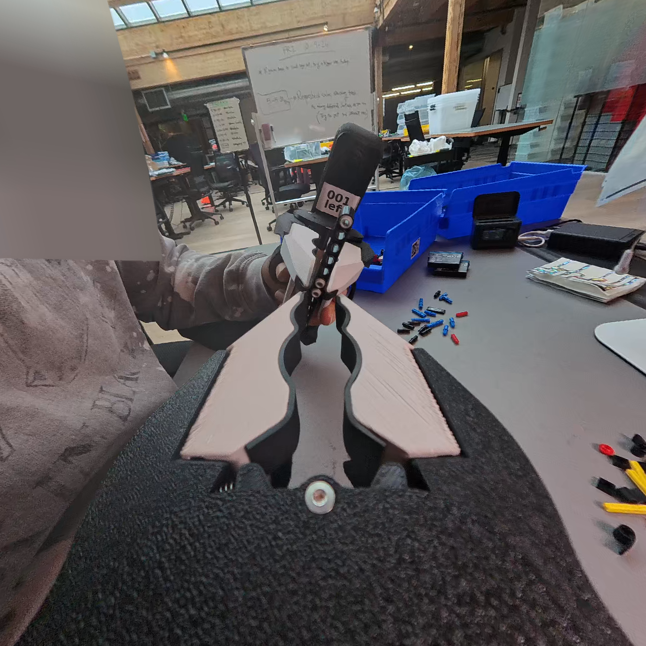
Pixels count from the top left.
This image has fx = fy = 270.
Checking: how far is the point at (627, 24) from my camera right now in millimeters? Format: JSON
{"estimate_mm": 3172}
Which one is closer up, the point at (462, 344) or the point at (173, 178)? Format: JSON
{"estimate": "point at (462, 344)"}
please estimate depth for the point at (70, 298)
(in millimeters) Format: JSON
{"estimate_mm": 229}
